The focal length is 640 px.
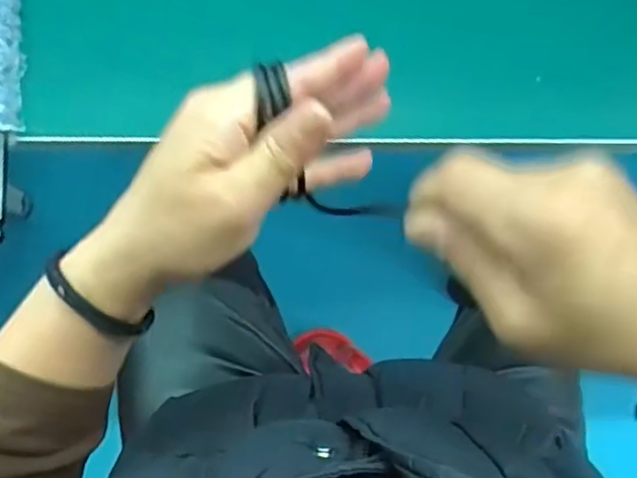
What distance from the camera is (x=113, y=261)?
0.895ft

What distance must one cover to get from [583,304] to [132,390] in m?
0.42

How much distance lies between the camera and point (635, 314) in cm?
20.5

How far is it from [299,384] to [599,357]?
0.26 meters

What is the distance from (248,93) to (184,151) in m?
0.04

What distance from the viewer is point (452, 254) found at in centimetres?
23.6

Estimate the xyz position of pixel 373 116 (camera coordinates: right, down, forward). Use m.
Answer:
(0.028, -0.058, 0.330)

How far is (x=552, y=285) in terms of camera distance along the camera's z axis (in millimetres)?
208

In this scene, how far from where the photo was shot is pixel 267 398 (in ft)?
1.40

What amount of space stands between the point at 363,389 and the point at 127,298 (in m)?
0.20

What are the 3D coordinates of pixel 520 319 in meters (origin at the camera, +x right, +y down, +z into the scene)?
(0.072, 0.029, 0.221)

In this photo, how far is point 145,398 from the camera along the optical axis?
1.714ft

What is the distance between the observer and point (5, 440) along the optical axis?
0.28 metres

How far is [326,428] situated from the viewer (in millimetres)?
280

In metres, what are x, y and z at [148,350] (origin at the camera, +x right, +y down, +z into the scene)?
(-0.140, 0.096, 0.532)

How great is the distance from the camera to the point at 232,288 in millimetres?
565

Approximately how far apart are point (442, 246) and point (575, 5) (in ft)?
1.14
